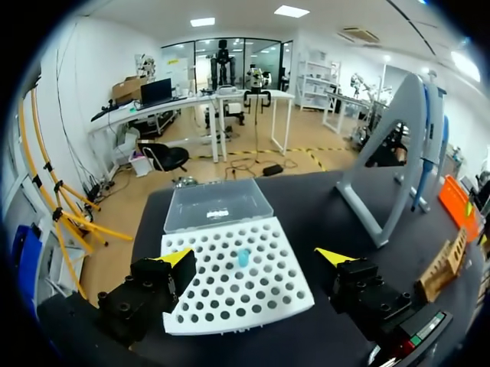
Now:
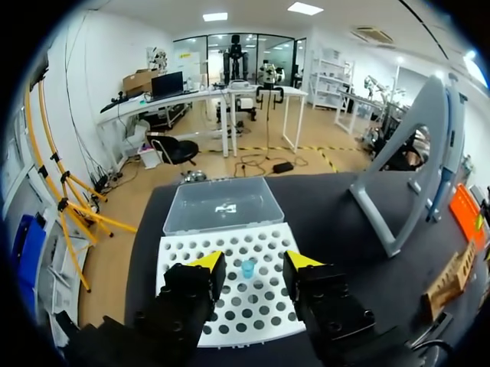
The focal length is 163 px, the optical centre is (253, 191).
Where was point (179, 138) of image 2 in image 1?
[169, 144]
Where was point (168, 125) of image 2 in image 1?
[158, 132]
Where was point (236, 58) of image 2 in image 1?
[223, 63]
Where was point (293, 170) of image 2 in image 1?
[283, 172]
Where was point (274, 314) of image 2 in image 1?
[269, 298]
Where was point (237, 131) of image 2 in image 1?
[226, 136]
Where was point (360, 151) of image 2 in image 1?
[349, 151]
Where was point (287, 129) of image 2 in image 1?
[275, 132]
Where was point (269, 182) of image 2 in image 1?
[258, 182]
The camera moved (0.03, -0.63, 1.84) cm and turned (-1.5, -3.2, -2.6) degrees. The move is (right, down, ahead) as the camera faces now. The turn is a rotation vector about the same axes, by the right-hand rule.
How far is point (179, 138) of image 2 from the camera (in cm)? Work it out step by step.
In image 1: (169, 144)
Lens distortion: too large to triangulate
Estimated depth: about 175.9 cm
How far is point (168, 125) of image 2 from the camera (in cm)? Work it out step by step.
In image 1: (158, 132)
Lens distortion: too large to triangulate
Estimated depth: about 236.4 cm
